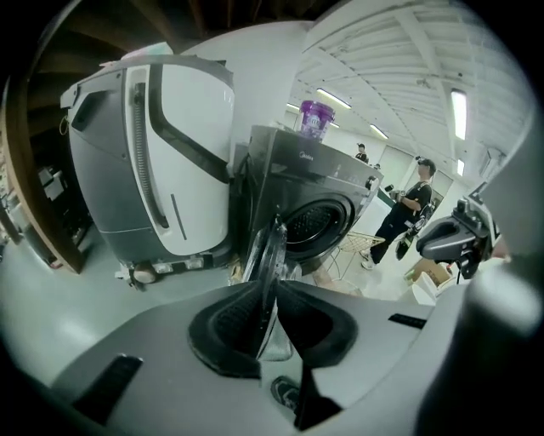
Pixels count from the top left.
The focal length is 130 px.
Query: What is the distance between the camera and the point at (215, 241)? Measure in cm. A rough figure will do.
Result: 65 centimetres.
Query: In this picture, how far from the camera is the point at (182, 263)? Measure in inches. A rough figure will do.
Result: 26 inches.
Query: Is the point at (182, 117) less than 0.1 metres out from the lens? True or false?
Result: False.
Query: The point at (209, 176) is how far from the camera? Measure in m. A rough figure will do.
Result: 0.45 metres.
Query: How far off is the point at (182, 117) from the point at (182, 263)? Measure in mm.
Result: 721 millimetres.
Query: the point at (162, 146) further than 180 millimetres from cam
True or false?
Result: True.
